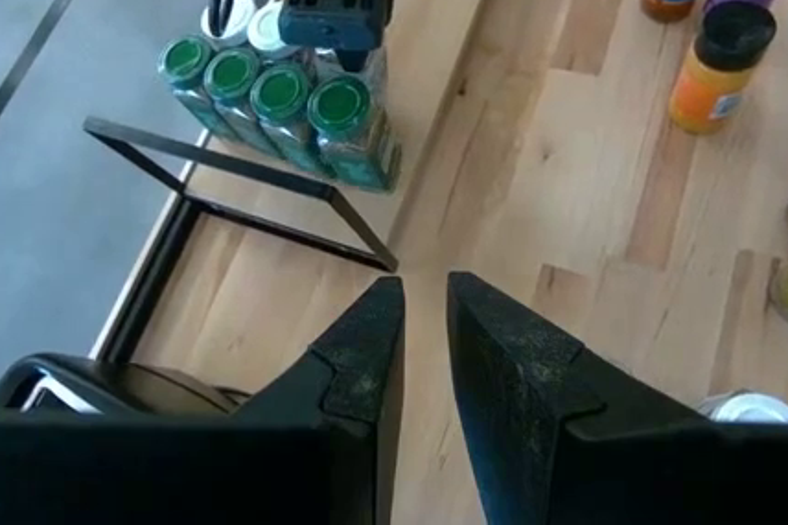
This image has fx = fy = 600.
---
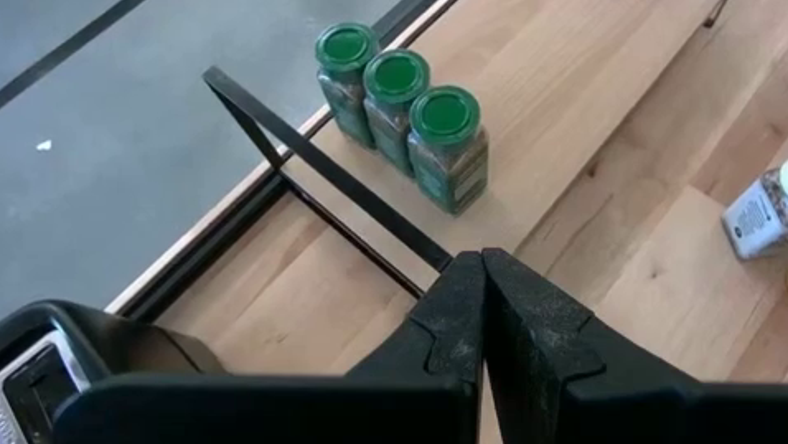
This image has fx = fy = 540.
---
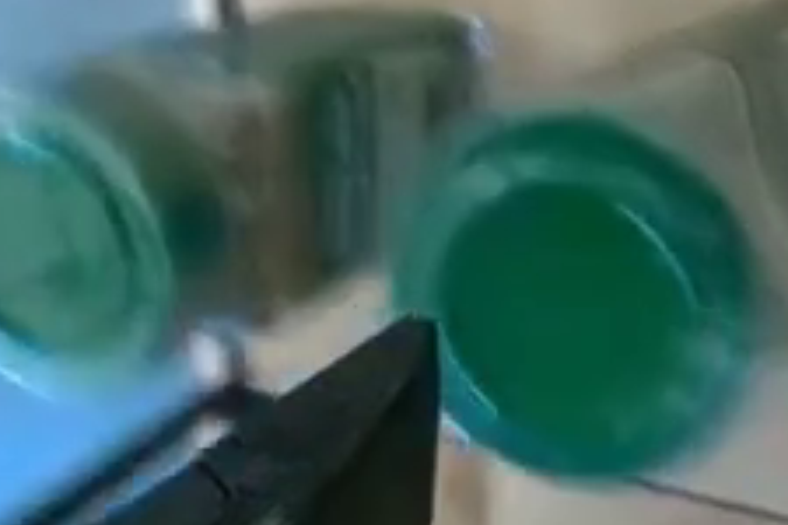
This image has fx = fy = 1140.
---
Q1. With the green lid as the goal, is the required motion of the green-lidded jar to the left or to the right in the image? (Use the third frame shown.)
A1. right

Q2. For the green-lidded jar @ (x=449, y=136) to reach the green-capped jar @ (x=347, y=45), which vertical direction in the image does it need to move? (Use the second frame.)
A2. up

